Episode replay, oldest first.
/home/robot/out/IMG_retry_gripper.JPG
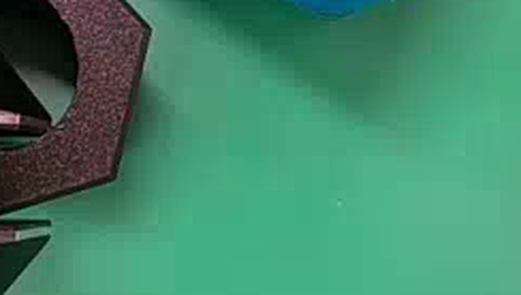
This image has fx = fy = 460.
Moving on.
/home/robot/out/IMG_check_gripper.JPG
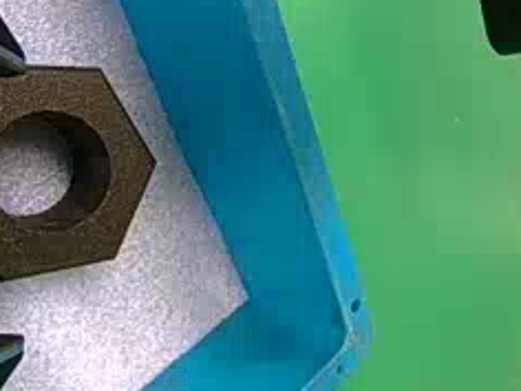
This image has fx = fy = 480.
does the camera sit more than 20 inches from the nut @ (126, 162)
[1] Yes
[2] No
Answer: 2
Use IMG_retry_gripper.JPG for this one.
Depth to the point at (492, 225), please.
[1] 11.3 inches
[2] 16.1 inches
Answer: 1
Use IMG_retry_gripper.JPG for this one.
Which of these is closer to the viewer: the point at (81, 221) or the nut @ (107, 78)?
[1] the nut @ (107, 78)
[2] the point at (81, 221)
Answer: 1
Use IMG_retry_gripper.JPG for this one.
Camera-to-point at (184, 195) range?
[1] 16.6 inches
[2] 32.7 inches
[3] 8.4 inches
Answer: 3
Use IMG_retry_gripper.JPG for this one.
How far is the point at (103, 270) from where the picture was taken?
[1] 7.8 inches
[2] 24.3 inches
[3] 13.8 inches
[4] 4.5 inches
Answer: 1
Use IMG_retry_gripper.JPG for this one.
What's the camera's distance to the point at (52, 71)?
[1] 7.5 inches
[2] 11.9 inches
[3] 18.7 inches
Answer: 1
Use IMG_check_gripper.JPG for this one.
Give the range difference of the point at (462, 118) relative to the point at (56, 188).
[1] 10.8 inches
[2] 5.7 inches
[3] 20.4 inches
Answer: 1
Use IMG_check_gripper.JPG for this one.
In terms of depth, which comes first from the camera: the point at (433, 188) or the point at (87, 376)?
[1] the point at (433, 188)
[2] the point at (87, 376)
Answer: 2
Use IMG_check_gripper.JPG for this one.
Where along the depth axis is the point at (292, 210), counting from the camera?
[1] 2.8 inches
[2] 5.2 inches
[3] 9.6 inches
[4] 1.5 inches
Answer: 3
